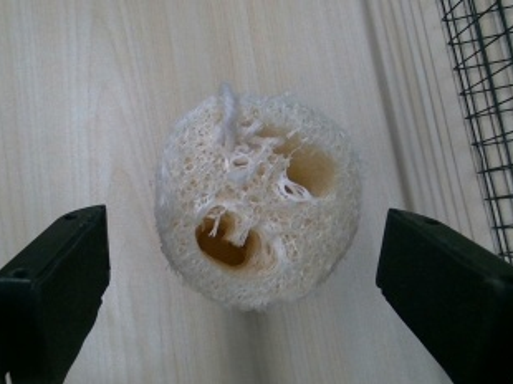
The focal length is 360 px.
Query: The loofah located at column 258, row 199 width?
Result: I'd put it at 58 millimetres.
